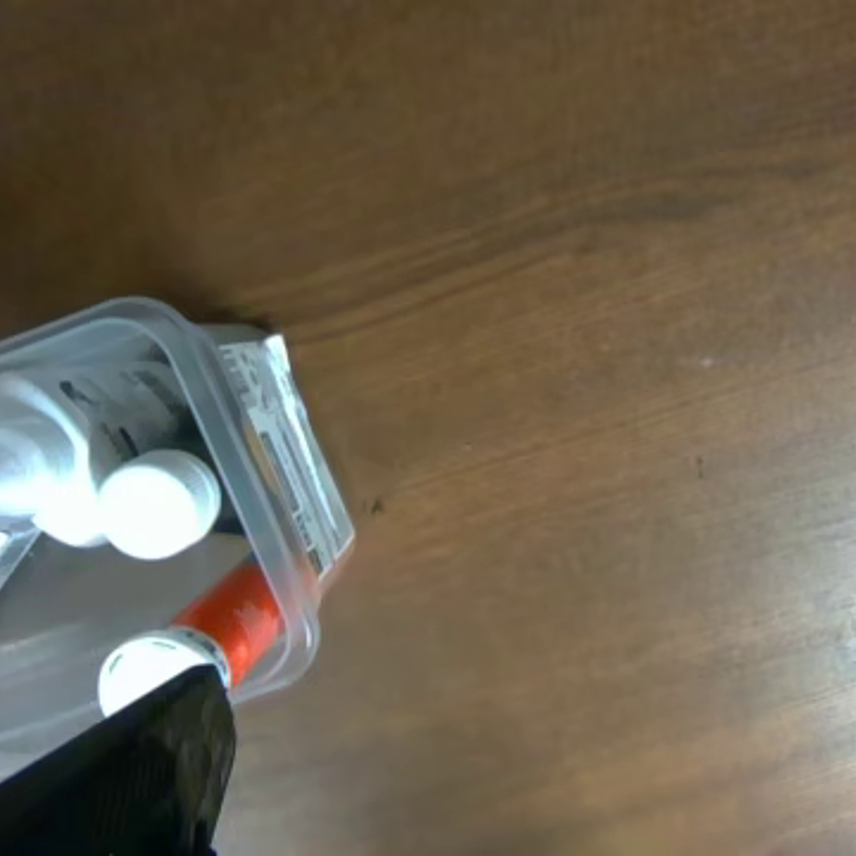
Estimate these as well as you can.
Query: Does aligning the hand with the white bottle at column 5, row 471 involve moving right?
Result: No
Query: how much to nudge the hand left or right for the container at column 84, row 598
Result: Looks like 21.2 cm left.
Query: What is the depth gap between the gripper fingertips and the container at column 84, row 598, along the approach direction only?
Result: 21.6 cm in the pointing direction.
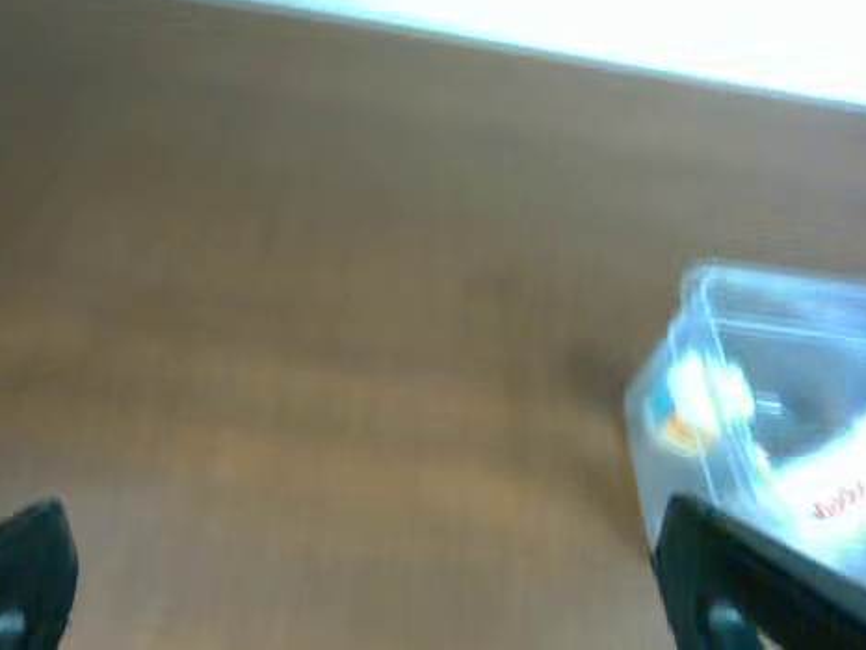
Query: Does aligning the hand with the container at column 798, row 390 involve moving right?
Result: Yes
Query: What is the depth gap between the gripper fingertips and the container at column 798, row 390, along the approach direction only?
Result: 23.0 cm in the pointing direction.
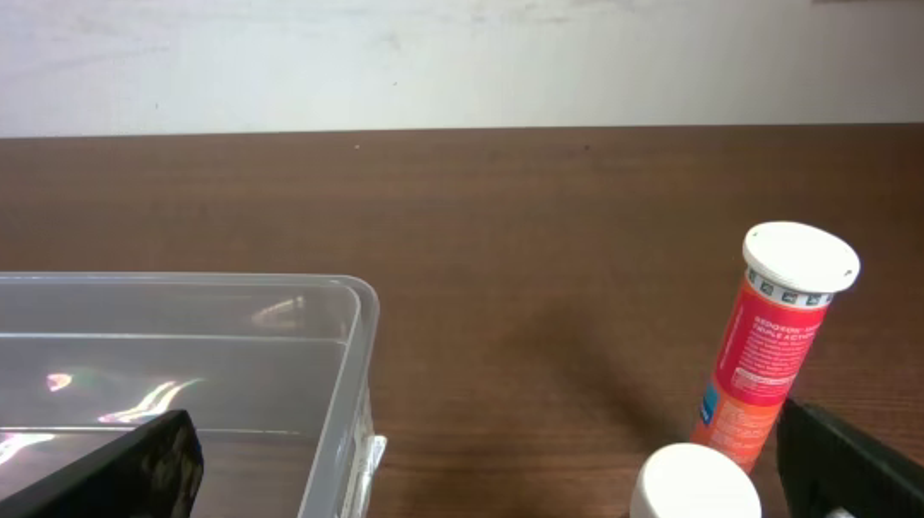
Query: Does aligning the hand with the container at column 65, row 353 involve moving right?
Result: No
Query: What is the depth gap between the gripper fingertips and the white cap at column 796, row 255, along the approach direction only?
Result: 8.6 cm in the pointing direction.
